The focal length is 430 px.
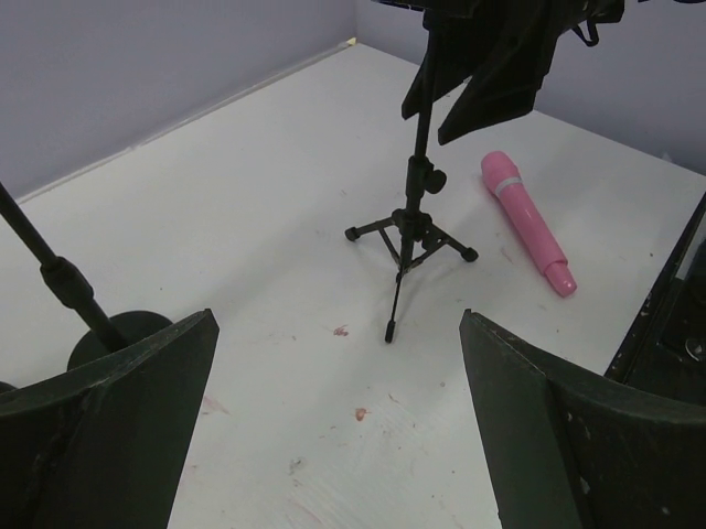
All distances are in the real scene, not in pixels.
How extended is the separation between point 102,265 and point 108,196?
0.13m

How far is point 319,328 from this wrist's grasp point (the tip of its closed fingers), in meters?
0.32

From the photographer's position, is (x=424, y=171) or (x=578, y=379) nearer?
(x=578, y=379)

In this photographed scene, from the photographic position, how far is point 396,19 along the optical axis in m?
0.88

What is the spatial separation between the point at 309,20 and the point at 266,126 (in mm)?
287

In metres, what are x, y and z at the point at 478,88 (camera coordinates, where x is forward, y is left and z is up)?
(0.306, -0.087, 0.129)

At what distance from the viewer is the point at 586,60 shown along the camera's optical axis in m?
0.70

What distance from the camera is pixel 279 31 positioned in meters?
0.80

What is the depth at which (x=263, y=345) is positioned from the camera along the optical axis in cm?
45.0

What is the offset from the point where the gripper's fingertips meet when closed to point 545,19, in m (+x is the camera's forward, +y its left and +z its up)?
(0.130, -0.130, 0.182)

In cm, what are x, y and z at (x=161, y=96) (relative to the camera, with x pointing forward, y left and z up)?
(68.9, 31.3, 27.9)

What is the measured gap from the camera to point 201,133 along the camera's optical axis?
0.70 m

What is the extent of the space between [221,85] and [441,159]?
1.368 ft

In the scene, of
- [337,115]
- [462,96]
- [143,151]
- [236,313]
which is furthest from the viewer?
[337,115]

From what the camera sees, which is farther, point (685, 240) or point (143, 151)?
point (143, 151)

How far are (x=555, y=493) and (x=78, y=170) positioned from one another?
0.74 m

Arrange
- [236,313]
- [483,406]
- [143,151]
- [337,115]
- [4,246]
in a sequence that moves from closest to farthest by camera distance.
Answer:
[483,406] < [236,313] < [4,246] < [143,151] < [337,115]

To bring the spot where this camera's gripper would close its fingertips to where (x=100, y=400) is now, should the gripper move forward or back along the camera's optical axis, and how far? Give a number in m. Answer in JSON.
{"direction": "back", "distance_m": 0.066}

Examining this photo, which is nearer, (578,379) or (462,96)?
(578,379)

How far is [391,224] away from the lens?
1.678 ft

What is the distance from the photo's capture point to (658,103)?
670mm

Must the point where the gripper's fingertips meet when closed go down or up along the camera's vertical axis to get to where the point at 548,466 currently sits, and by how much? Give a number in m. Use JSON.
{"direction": "down", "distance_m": 0.020}

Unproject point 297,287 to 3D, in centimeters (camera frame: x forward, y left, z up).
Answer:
(50.1, 6.8, -2.0)

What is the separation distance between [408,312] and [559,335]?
0.16m

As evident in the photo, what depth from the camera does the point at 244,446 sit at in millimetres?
384

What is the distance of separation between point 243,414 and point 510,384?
0.35 metres

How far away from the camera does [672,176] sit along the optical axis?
2.098 ft
